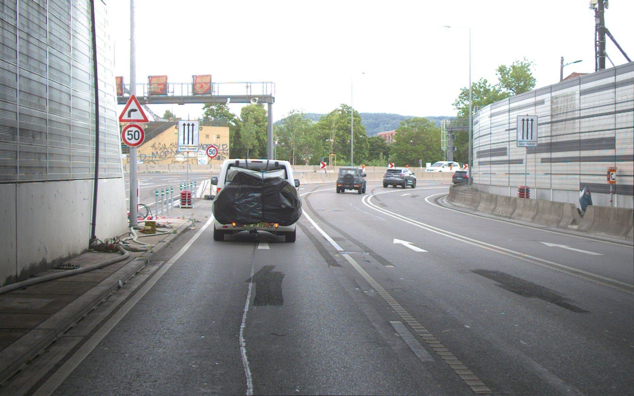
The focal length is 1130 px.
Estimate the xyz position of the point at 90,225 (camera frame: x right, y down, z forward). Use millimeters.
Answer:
(-3916, 542, 19774)

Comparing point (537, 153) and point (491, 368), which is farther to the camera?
point (537, 153)

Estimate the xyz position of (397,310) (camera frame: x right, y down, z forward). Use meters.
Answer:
(0.95, 1.33, 13.02)

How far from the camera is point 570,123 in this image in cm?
4223

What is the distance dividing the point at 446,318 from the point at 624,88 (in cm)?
2528

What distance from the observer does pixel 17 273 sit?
566 inches

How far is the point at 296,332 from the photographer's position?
36.5 ft

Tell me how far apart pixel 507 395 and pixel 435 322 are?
4004 millimetres

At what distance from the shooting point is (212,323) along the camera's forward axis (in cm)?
1160

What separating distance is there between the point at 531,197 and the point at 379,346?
33.7 m

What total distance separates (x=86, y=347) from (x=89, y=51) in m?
10.6

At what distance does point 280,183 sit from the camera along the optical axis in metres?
23.1

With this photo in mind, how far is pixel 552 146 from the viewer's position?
4507 cm

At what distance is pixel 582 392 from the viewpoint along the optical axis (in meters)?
8.07

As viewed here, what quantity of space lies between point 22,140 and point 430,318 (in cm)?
590

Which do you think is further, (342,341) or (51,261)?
(51,261)

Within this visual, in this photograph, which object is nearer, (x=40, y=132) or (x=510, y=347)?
(x=510, y=347)

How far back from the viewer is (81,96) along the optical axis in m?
18.9

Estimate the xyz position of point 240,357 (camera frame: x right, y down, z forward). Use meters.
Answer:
(-0.64, 1.38, 9.63)

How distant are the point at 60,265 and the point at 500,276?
6767 mm

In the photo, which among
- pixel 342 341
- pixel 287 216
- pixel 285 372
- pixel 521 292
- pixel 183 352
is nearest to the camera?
pixel 285 372

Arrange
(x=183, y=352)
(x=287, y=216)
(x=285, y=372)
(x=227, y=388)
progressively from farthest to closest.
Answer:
1. (x=287, y=216)
2. (x=183, y=352)
3. (x=285, y=372)
4. (x=227, y=388)

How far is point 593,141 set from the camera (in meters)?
39.2
